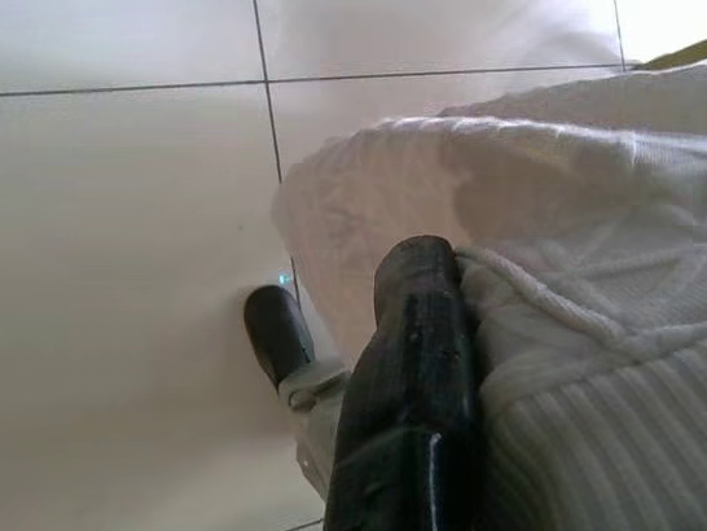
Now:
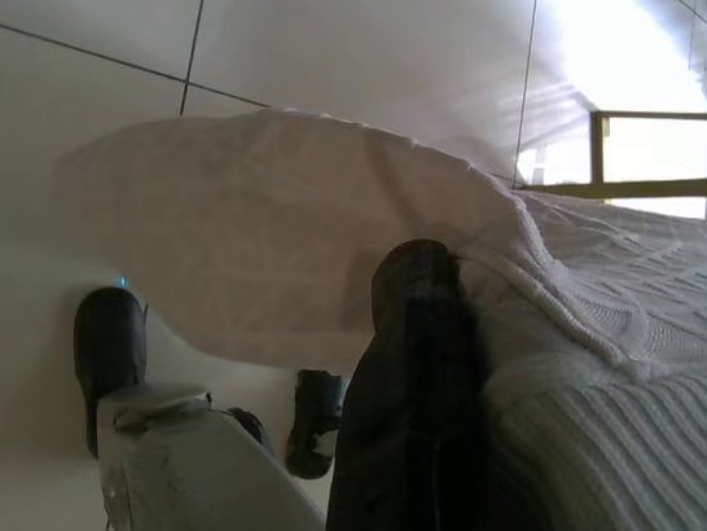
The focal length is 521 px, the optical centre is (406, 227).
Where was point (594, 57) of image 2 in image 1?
out of view
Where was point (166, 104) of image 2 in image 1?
[256, 110]
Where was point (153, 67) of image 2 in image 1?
[234, 79]
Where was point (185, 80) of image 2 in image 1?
[265, 81]
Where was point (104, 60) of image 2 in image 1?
[192, 88]
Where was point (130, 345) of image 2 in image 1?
[294, 332]
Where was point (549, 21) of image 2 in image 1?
out of view
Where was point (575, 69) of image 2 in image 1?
out of view
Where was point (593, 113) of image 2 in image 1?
out of view
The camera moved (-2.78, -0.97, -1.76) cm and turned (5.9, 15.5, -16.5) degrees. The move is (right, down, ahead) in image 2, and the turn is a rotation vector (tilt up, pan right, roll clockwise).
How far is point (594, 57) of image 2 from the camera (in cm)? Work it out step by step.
Match in image 1: out of view, so can't triangulate
Depth by eye ≈ 101.8 cm
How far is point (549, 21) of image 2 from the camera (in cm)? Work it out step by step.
Match in image 1: out of view, so can't triangulate
Depth by eye ≈ 95.2 cm
